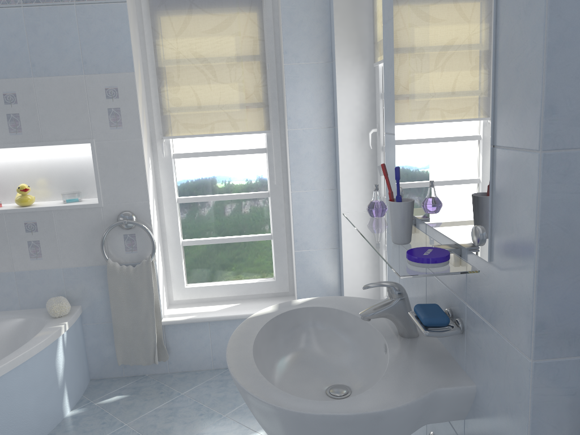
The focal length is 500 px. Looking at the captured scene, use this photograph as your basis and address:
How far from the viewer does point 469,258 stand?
1017mm

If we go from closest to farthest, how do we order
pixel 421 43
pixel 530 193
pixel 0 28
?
pixel 530 193
pixel 421 43
pixel 0 28

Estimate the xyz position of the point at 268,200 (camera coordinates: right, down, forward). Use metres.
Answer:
(-0.12, -0.10, 2.93)

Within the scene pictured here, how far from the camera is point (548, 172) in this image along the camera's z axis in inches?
29.2

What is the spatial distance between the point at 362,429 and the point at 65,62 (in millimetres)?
2324

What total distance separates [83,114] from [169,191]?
60 cm

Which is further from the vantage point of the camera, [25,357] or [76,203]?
[76,203]

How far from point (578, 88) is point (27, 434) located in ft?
8.16

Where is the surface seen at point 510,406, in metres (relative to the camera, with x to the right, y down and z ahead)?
(0.39, 0.33, 0.88)

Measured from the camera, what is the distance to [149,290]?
2.70m

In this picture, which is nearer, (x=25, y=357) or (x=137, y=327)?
(x=25, y=357)

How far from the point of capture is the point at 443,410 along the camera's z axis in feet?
3.50

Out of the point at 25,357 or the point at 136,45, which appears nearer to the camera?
the point at 25,357

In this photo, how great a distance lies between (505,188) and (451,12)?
40cm

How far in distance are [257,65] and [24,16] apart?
3.85ft

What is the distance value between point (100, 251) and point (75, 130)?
2.13ft

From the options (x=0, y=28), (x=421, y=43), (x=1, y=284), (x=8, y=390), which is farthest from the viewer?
(x=1, y=284)

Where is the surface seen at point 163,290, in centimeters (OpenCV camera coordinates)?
(-73, 42, 288)

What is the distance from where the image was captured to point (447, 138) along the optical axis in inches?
42.4

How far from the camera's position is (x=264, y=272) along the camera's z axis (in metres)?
3.01

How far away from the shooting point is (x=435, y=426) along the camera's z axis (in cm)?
131

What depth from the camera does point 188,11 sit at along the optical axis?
2671 mm

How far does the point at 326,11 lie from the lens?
255cm
